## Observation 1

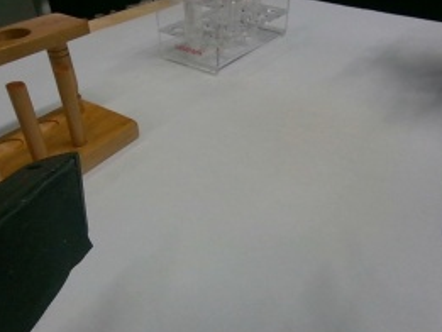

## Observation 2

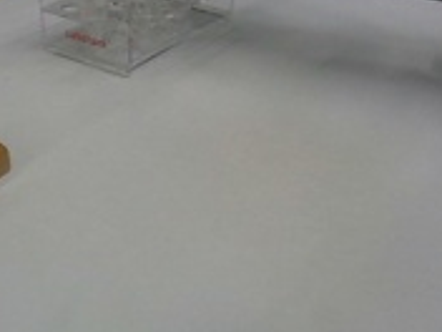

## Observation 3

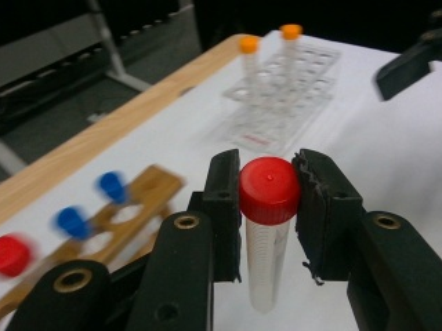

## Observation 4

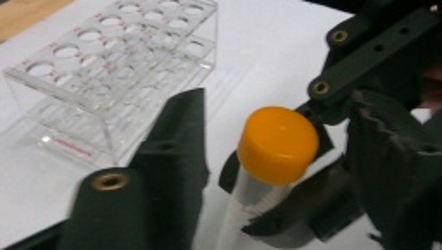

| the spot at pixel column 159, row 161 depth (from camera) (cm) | 7.8 |
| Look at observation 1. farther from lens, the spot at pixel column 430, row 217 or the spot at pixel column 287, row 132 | spot at pixel column 287, row 132 |
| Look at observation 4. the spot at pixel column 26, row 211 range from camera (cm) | 26.3 |
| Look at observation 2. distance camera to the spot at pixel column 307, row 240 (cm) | 25.5 |
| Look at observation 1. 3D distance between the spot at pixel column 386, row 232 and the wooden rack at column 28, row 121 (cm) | 22.0 |
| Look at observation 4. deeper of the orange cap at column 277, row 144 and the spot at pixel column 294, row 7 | spot at pixel column 294, row 7 |
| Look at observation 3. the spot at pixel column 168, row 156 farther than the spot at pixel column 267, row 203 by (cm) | 30.8 |
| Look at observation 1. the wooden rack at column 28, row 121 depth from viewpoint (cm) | 21.6 |
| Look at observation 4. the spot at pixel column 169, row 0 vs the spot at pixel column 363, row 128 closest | spot at pixel column 363, row 128 |
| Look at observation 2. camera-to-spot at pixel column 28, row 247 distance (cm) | 23.1 |
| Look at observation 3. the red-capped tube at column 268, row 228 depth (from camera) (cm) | 9.0 |
